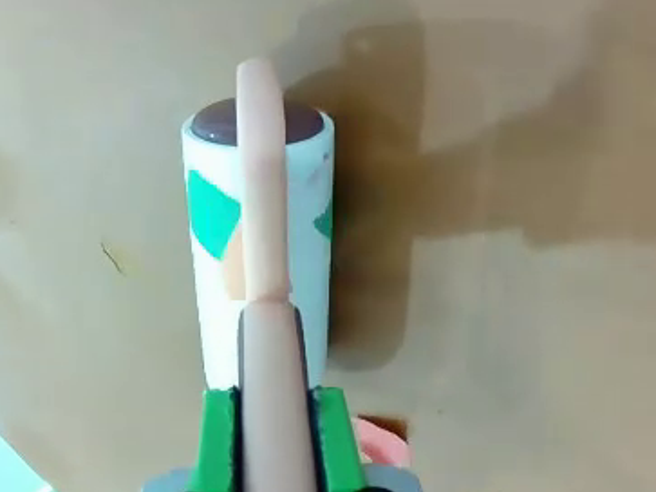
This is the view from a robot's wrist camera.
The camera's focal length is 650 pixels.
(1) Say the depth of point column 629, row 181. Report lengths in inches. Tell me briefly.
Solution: Depth: 6.3 inches.
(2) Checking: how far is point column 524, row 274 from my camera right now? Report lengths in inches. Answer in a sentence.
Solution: The depth is 7.5 inches.
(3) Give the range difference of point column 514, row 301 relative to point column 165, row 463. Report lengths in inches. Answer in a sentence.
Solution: Depth difference is -7.7 inches.
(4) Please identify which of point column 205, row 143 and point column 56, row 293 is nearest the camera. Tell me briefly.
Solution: Closer: point column 205, row 143
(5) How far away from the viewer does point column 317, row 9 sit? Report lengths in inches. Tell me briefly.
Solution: 7.8 inches or so.
